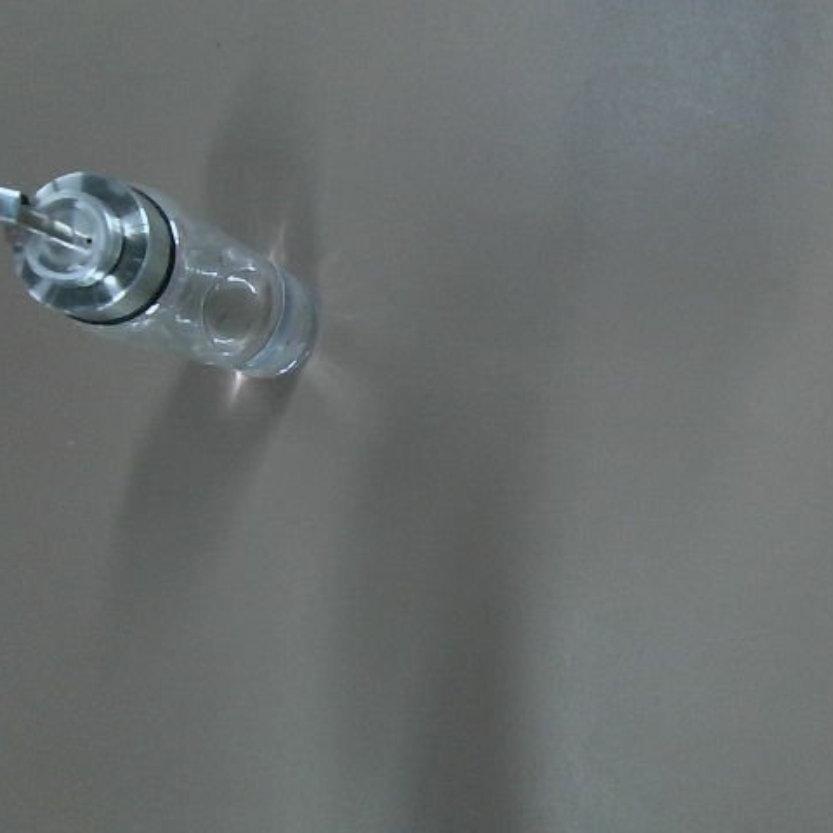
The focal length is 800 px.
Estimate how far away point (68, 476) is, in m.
0.446
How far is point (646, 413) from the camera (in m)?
0.428
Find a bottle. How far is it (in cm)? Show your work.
Pixel: (108, 252)
Endpoints: (117, 337), (161, 194)
Size in the image = √((161 − 117)² + (337 − 194)²) = 150 px
Real size ≈ 5.6 cm
Distance from the camera = focal length × real size / size in the image = 800 × 5.6 / 150 = 29.9 cm
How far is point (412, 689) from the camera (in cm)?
43.0
